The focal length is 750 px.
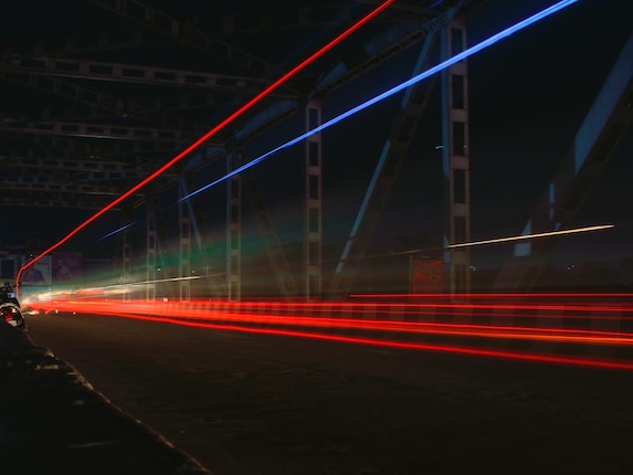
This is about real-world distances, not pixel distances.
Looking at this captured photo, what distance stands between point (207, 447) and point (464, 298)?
391 inches

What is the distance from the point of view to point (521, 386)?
824 cm

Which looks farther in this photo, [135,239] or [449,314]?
[135,239]

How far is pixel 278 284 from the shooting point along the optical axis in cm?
2822

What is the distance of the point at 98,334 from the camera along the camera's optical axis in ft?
59.1

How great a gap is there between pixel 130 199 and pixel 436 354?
46.7 metres

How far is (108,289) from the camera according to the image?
46366 mm

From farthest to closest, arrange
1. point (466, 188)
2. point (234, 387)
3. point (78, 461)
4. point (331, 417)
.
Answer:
point (466, 188), point (234, 387), point (331, 417), point (78, 461)

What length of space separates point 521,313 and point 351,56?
503 inches

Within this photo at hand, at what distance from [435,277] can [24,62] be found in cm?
1591

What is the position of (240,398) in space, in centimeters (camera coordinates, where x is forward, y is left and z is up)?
(770, 79, -166)

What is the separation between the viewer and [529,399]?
7307mm

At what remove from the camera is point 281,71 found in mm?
25125

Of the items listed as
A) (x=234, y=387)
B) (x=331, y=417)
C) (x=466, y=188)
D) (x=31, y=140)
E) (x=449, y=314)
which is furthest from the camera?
(x=31, y=140)

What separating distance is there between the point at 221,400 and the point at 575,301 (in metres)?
6.74

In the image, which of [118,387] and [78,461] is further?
[118,387]

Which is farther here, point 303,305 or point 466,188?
point 303,305

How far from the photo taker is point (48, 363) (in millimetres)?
6868

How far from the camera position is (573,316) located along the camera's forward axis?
11.9m

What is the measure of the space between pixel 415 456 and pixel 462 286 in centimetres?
1129

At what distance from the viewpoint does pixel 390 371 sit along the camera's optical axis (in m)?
9.78

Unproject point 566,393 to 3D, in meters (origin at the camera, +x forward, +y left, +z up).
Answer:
(7.61, -2.54, -1.59)

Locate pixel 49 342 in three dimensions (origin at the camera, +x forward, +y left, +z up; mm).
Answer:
(15314, 5524, -2180)
